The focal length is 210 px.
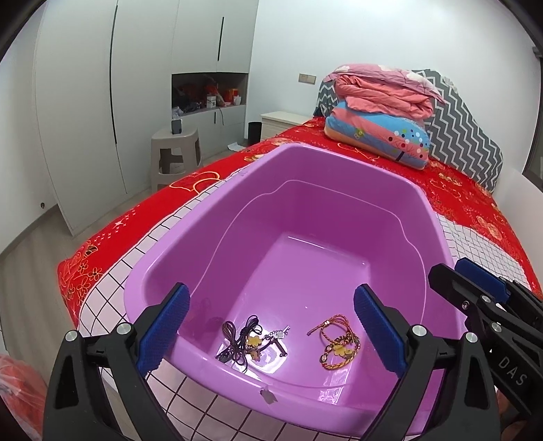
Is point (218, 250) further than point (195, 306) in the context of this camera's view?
Yes

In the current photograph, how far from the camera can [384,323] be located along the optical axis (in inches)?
2.87

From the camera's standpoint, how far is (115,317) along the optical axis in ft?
0.81

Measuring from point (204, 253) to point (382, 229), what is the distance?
0.32 m

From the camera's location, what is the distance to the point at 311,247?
1.379ft

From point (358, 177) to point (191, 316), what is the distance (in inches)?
12.80

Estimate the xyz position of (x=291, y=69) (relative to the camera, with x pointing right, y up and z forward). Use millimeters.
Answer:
(198, 1518, 1731)

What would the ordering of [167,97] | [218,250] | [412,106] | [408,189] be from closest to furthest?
[218,250]
[408,189]
[412,106]
[167,97]

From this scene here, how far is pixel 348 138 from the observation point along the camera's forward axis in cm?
106.3

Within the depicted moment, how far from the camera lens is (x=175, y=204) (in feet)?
1.60

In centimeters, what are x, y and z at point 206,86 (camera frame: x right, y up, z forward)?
(-70.3, 145.0, 189.4)

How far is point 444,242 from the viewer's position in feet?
0.60

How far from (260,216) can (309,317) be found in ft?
0.56

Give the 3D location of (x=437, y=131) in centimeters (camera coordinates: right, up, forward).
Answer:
(135.8, 73.9, 123.0)

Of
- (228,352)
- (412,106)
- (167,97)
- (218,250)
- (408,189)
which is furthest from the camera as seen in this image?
(167,97)

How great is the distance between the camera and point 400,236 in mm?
302

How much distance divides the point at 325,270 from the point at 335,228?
0.275 ft

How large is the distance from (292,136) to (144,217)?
902mm

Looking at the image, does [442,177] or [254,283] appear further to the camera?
[442,177]

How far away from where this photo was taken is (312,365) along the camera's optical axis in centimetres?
23.9

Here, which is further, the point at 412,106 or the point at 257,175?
the point at 412,106

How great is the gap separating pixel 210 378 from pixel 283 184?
0.32 metres

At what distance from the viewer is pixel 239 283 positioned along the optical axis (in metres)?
0.30
